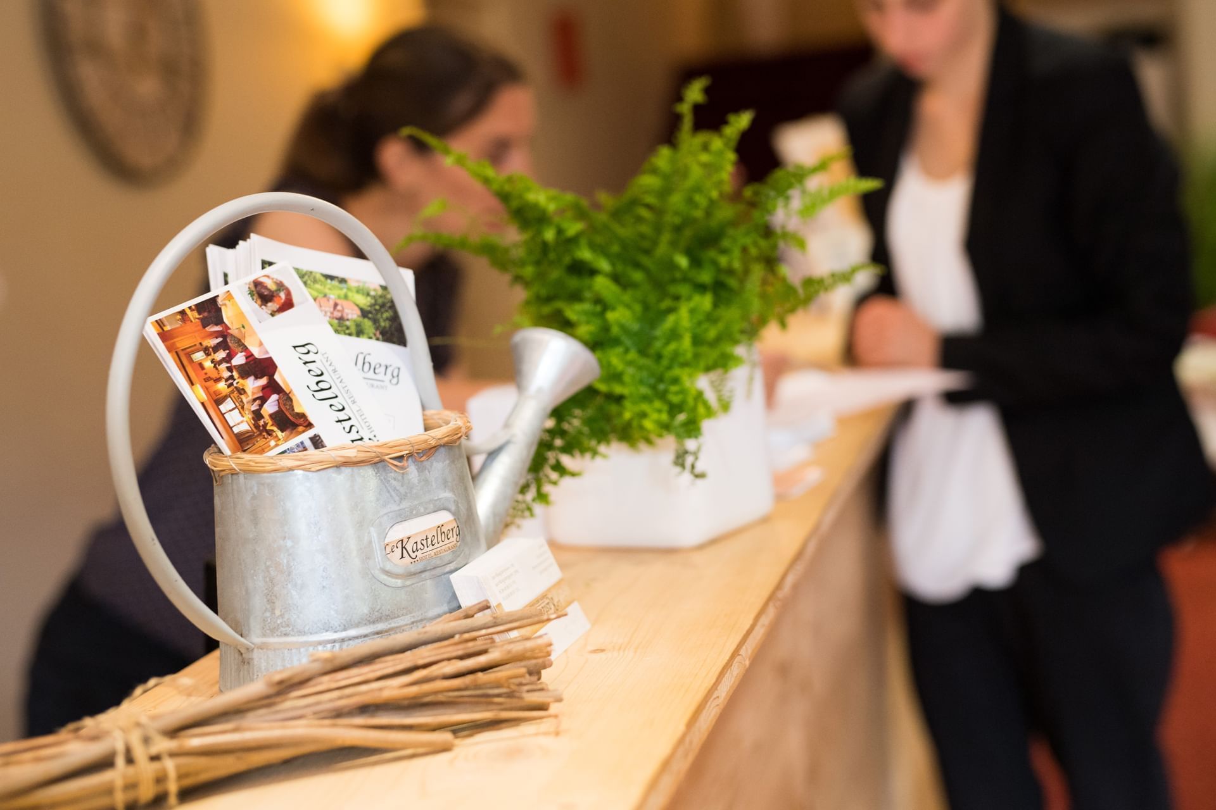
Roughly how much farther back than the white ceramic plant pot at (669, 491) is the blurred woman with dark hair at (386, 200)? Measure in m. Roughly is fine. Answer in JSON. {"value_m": 0.5}
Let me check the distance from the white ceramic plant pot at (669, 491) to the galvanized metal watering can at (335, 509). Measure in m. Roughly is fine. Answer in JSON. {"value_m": 0.4}
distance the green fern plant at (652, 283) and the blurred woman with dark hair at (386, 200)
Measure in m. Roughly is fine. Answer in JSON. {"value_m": 0.7}
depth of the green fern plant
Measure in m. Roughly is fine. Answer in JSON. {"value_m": 1.3}
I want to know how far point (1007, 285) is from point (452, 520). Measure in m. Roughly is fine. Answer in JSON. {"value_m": 0.9}
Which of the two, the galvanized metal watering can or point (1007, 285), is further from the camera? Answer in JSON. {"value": "point (1007, 285)"}
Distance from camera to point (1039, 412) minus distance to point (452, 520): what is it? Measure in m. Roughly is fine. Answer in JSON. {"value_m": 0.7}
